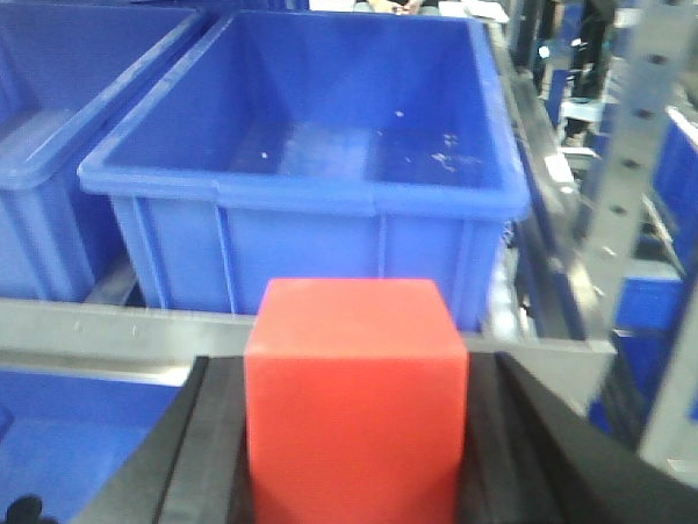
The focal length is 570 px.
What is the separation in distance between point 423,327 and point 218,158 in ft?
2.19

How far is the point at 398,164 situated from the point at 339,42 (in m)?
0.19

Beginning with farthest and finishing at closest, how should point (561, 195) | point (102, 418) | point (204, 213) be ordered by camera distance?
point (102, 418) → point (561, 195) → point (204, 213)

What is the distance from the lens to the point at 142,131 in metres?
0.54

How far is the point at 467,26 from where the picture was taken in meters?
0.77

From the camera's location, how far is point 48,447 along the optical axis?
94.2 cm

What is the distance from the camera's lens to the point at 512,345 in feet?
1.82

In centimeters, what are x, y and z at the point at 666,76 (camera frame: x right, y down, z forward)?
(28.1, -16.5, 50.8)

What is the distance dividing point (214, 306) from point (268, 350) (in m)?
0.49

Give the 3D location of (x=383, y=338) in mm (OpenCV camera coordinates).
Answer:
(5, 12, 90)

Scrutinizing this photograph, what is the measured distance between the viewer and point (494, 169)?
51.4cm

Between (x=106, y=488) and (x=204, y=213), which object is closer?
(x=106, y=488)

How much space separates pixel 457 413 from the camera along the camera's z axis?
0.286 feet

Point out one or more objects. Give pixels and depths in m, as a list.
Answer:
- red block [353, 402]: 0.087 m

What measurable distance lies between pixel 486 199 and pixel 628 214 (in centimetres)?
21.2

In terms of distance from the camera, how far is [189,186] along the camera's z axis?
0.44 metres

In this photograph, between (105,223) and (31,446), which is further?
(31,446)

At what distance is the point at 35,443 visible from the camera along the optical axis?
948 millimetres
